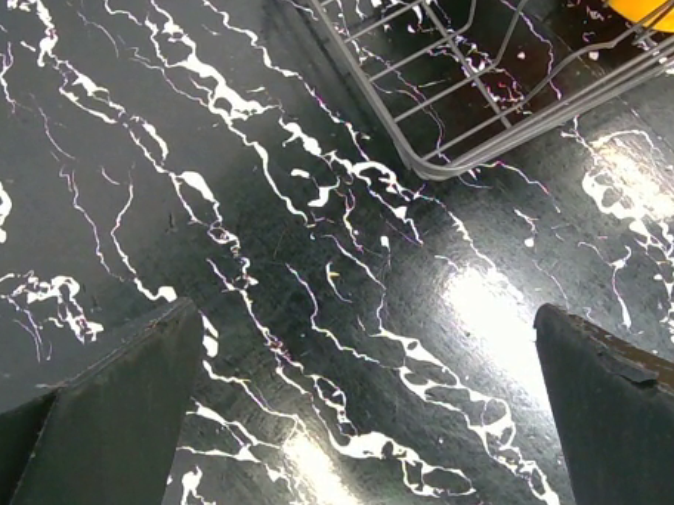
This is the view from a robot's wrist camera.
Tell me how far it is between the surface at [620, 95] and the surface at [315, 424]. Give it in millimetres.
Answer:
about 286 millimetres
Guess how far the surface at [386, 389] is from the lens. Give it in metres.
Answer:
about 0.342 metres
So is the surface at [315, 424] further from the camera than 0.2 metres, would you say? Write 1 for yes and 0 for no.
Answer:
1
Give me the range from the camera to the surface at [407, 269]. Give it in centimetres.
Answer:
about 35.2 centimetres
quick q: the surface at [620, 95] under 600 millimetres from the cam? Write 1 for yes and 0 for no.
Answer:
1
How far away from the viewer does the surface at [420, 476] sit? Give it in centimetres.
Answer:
about 33.3 centimetres
